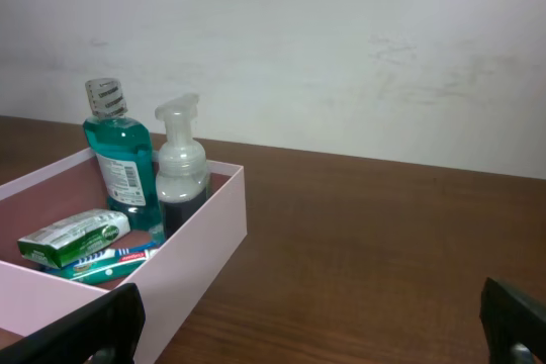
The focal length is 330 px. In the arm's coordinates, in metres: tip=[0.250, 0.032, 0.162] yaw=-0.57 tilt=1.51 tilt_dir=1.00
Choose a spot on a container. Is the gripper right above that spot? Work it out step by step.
Container: pixel (197, 259)
Going straight down, the gripper lands: below the image
Error right in the image ≈ -0.087 m
Error up in the image ≈ 0.154 m
Image right, in the arm's axes = (cos(yaw), sin(yaw)) = (cos(-0.57), sin(-0.57)) = (0.842, -0.540)
Image up, in the arm's axes = (-sin(yaw), cos(yaw)) = (0.540, 0.842)
Move = error right * image right + error up * image up = -0.087 * (0.842, -0.540) + 0.154 * (0.540, 0.842) = (0.010, 0.177) m
Goal = tip + move = (0.250, 0.032) + (0.010, 0.177) = (0.260, 0.209) m
Distance to move = sqrt(0.010^2 + 0.177^2) = 0.177 m
Lined up (within 0.02 m)? 0.177 >= 0.02, so no
